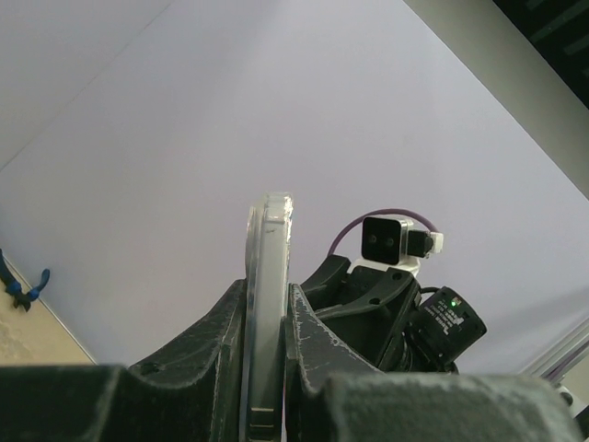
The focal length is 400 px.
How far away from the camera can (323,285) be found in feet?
1.07

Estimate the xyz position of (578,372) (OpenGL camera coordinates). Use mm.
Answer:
(640, -341, -886)

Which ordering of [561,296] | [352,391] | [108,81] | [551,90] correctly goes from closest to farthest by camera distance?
[352,391]
[561,296]
[108,81]
[551,90]

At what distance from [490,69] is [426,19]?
47.0cm

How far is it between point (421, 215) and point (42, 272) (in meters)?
0.80

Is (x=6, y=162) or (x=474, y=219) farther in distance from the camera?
(x=6, y=162)

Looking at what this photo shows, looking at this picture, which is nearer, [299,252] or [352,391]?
[352,391]

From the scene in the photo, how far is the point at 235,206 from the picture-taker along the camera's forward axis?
31.76 inches

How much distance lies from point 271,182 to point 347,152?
0.16 metres

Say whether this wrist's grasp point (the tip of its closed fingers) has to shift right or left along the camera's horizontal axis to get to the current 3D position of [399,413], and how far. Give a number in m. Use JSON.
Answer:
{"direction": "right", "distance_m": 0.018}

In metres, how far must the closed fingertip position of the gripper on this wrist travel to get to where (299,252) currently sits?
0.65

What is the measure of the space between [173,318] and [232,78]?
50.8 cm

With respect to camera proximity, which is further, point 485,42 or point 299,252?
point 485,42

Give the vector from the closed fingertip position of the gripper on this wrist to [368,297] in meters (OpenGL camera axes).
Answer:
(0.065, -0.032, -0.146)

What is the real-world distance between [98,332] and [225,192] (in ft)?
1.32

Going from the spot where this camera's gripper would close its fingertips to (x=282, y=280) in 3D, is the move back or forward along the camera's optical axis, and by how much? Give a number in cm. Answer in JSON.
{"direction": "back", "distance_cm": 3.3}

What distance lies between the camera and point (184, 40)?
81.0 cm

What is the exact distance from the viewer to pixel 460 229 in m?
0.78

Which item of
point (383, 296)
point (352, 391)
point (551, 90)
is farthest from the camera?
point (551, 90)

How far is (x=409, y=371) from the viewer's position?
0.35 metres

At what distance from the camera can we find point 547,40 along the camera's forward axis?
221.0cm

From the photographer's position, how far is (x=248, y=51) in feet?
2.63

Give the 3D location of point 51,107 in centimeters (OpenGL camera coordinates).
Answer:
(-49.9, 23.4, -80.0)

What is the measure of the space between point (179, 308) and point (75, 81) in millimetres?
509

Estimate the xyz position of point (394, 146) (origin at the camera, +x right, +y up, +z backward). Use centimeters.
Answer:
(19.8, 14.7, -78.7)

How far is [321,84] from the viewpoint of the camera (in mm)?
795

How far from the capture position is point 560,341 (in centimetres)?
76.7
